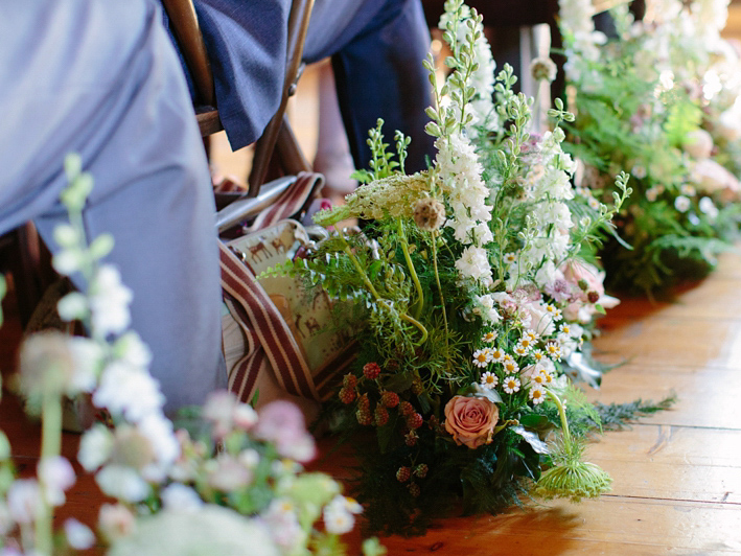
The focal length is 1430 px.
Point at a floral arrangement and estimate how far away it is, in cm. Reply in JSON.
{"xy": [469, 305], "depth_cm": 150.9}
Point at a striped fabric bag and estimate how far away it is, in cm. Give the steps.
Location: (278, 311)
Edges: (268, 209), (288, 397)
Apparent size = sqrt((288 - 268)^2 + (397 - 209)^2) = 189 px
Real size: about 20.9 cm
Distance = focal length * real size / apparent size = 1430 * 20.9 / 189 = 158.1 cm
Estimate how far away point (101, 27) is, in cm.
117.2
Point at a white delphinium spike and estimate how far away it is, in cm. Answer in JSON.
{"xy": [578, 19], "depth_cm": 195.4}
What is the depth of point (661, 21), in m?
2.169
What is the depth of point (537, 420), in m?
1.506
